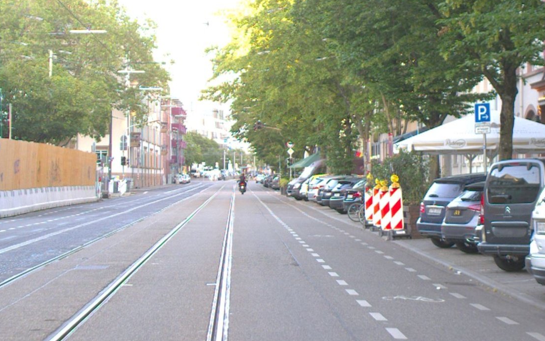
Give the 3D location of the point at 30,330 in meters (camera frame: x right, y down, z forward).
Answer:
(-2.32, 1.52, 16.24)

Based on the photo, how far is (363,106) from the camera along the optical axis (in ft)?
260

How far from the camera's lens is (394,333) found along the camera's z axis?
53.9 feet

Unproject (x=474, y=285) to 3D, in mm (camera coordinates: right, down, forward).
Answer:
(2937, 1662, 24658)

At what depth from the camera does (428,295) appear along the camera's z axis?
22.1m

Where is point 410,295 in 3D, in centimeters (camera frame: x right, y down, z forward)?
(177, 159, 2178)

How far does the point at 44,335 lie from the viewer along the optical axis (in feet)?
51.6

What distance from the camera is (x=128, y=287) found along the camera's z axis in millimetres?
22678

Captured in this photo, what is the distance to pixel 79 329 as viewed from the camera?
16620 millimetres

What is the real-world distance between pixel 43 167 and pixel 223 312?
5411 cm

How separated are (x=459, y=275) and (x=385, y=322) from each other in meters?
9.16

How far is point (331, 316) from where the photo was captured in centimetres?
1835

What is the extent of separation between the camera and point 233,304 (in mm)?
20086

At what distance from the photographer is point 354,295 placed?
2155 cm
